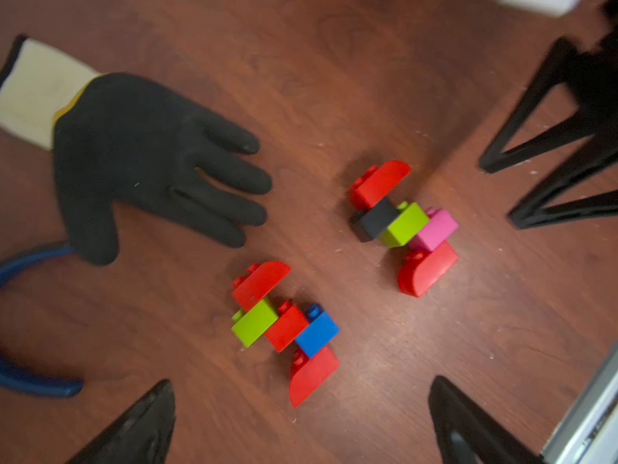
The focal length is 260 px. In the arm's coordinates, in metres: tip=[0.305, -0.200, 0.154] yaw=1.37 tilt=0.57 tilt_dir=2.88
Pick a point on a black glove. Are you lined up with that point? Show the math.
Black glove: pixel (148, 160)
Going straight down, the gripper lands at: (299, 320)
Gap right in the image: about -0.122 m
Gap up in the image: about 0.120 m
Image right, in the arm's axes = (cos(yaw), sin(yaw)) = (cos(1.37), sin(1.37)) = (0.199, 0.980)
Image up, in the arm's axes = (-sin(yaw), cos(yaw)) = (-0.980, 0.199)
Move = gap right * image right + gap up * image up = -0.122 * (0.199, 0.980) + 0.120 * (-0.980, 0.199) = (-0.142, -0.096) m
Target = tip + move = (0.305, -0.200) + (-0.142, -0.096) = (0.163, -0.296) m
Distance to move = sqrt((-0.142)^2 + (-0.096)^2) = 0.171 m
Lined up (within 0.02 m)? 0.171 >= 0.02, so no
